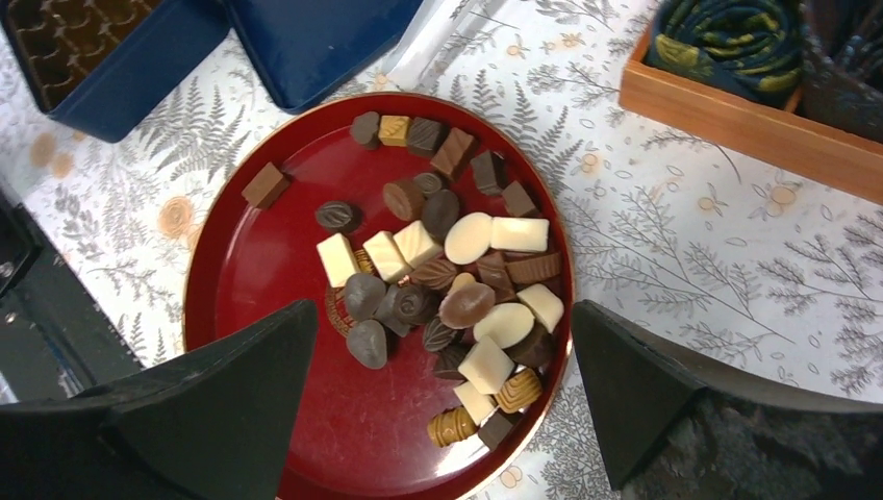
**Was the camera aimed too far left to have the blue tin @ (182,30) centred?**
no

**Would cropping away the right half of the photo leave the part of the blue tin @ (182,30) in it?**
yes

